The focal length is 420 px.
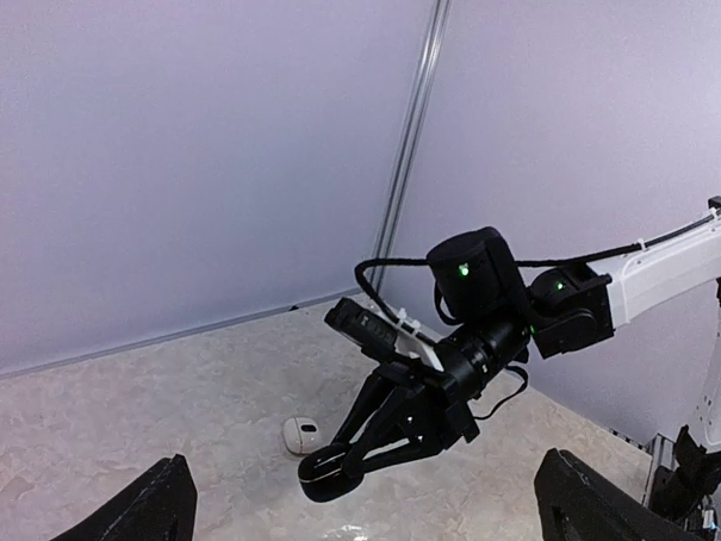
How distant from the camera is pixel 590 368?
28.77 inches

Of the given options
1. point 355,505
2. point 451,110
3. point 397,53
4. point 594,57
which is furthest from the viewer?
point 451,110

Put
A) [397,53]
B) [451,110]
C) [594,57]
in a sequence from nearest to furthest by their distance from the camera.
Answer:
[594,57] < [397,53] < [451,110]

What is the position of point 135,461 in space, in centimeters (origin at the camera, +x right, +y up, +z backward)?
(-25.1, -21.3, -39.1)

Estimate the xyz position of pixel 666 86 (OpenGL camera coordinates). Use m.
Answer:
(0.542, 0.327, -0.558)

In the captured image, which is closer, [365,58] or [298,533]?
[298,533]

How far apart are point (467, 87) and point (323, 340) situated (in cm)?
59.3

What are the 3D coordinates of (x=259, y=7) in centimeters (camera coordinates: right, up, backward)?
(-15.3, 39.8, -54.0)

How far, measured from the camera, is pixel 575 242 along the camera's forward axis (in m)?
0.723

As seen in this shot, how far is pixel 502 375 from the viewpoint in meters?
0.747

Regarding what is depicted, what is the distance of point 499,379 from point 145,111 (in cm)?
73.0

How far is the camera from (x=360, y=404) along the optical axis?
0.337m

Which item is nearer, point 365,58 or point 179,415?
point 179,415

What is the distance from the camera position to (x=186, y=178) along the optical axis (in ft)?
1.908

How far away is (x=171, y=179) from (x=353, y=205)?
41.8 cm

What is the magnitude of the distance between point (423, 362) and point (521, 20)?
0.752m

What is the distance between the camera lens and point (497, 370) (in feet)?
1.132

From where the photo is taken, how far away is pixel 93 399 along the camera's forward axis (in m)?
0.451

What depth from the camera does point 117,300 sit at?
0.567m

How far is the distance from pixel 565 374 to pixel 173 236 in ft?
2.513

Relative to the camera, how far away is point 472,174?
84.3 cm

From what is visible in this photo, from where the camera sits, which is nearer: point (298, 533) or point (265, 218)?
point (298, 533)

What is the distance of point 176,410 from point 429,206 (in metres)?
0.666
